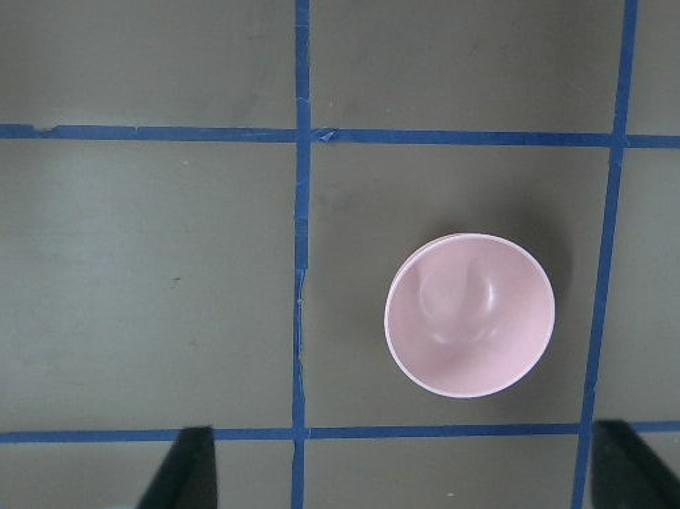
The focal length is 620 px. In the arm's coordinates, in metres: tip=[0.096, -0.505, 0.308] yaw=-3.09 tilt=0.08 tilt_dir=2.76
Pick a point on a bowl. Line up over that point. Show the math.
Bowl: pixel (471, 303)
Spot straight below the gripper: (342, 237)
Offset right in the image ~ 0.097 m
Offset up in the image ~ -0.055 m
Image right, in the arm's axes = (cos(yaw), sin(yaw)) = (cos(-3.09), sin(-3.09)) = (-0.999, -0.052)
Image up, in the arm's axes = (-sin(yaw), cos(yaw)) = (0.052, -0.999)
Move = offset right * image right + offset up * image up = 0.097 * (-0.999, -0.052) + (-0.055) * (0.052, -0.999) = (-0.100, 0.050) m
New position = tip + move = (0.096, -0.505) + (-0.100, 0.050) = (-0.004, -0.455) m
Length of the move = sqrt((-0.100)**2 + 0.050**2) = 0.112 m
Lined up before the move (within 0.02 m)? 0.112 >= 0.02, so no
